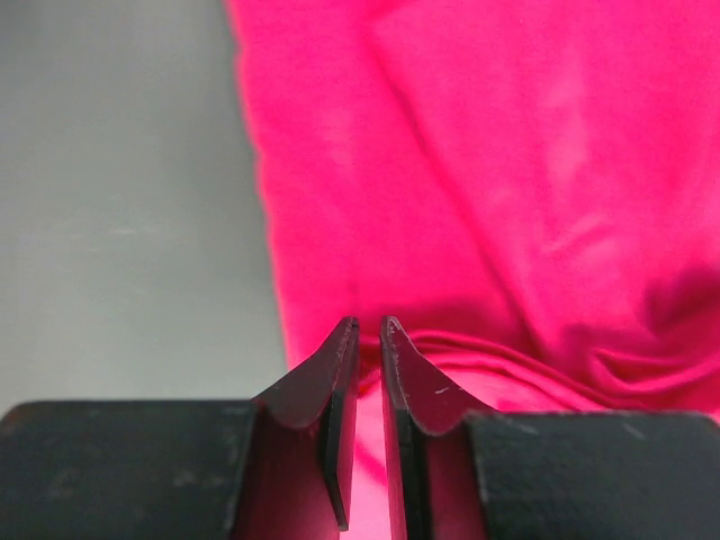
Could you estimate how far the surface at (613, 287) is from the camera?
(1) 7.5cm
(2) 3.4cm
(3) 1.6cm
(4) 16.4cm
(4) 16.4cm
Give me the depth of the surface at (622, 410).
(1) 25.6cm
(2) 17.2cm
(2) 17.2cm
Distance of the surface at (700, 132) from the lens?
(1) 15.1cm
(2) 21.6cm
(1) 15.1cm
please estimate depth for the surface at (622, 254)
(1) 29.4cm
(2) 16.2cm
(2) 16.2cm
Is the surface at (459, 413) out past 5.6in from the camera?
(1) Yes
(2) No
(2) No
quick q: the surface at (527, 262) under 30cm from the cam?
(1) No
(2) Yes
(2) Yes
